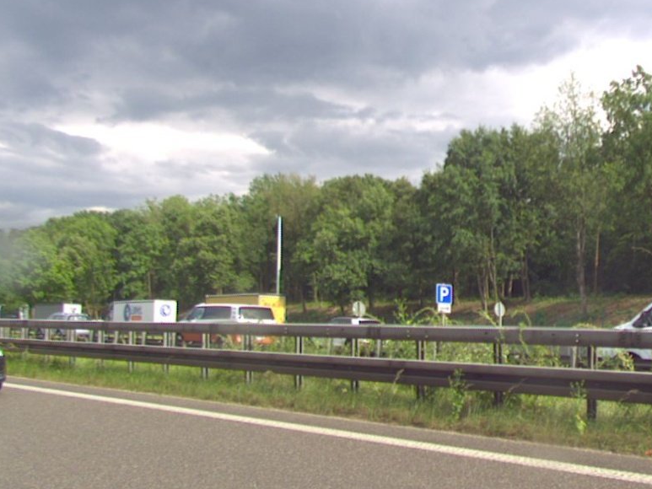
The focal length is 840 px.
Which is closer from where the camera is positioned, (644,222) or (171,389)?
(171,389)

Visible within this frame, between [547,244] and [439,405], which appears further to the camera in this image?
[547,244]

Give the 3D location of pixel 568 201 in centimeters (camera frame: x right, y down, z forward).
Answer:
(1616, -281, 5436)

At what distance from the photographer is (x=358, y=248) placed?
75.4 m

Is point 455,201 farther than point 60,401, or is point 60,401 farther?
point 455,201

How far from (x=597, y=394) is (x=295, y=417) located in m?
4.50

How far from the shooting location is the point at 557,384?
28.7ft

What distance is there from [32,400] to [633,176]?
38148 mm

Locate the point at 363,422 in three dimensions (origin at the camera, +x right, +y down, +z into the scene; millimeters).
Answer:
(480, 2131, 10307)

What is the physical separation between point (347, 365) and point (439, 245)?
186ft

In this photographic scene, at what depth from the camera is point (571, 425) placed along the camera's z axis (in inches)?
326

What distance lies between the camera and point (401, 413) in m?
10.2

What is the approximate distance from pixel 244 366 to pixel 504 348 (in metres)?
4.98

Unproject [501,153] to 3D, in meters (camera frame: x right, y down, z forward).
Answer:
(14.93, -7.47, 70.27)

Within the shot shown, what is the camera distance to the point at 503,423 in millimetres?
8809

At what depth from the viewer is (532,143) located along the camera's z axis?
231 ft

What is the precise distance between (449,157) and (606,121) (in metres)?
27.0

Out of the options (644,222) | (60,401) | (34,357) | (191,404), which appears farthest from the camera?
(644,222)

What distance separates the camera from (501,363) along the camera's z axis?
389 inches

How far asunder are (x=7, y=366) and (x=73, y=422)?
381 inches

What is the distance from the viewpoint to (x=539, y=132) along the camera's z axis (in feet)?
192

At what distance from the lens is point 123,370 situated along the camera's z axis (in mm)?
17585

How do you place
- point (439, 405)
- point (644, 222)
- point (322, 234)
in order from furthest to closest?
1. point (322, 234)
2. point (644, 222)
3. point (439, 405)
